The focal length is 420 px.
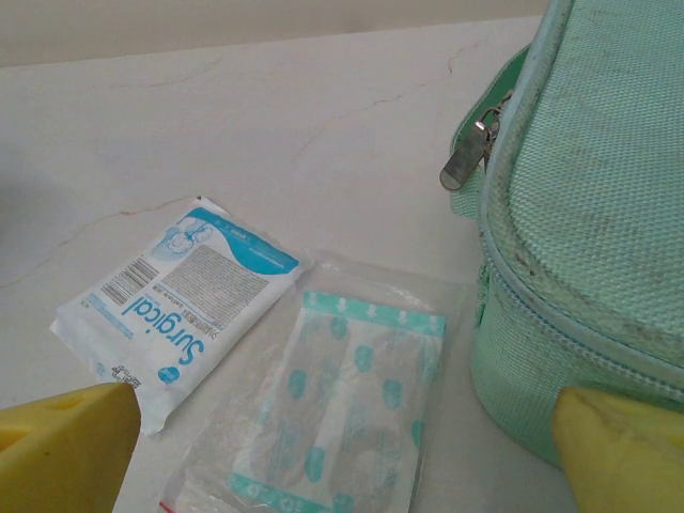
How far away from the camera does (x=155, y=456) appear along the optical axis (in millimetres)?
167

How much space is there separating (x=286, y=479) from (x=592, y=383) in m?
0.11

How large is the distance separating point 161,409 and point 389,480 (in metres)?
0.10

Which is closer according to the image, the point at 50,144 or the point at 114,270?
the point at 114,270

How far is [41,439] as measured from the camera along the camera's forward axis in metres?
0.07

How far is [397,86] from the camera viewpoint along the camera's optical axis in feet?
1.03

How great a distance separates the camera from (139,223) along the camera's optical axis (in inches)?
10.25

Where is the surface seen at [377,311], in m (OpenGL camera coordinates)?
(0.017, -0.024, -0.186)

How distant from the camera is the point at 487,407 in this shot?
0.15 meters

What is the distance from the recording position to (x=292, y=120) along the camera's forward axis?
12.06 inches

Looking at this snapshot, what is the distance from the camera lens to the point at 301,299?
0.20m

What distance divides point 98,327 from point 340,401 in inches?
5.09

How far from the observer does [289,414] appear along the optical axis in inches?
6.53

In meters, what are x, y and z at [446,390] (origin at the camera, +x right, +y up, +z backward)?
(0.041, -0.052, -0.162)

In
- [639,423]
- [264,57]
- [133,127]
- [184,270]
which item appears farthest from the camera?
[264,57]

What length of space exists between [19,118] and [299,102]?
271 mm

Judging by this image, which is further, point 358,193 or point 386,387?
point 358,193
